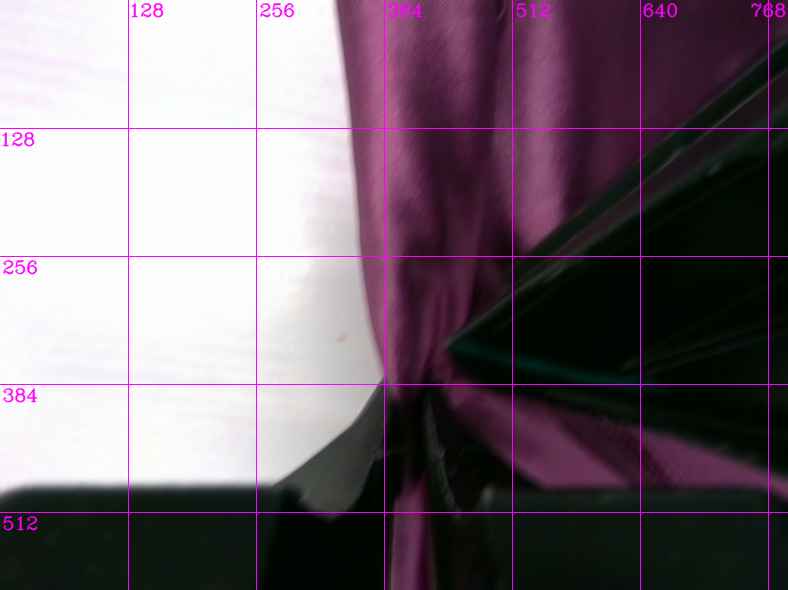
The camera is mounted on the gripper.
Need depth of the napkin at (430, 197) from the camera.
roughly 125 millimetres

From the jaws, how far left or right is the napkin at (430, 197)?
right by 6 millimetres

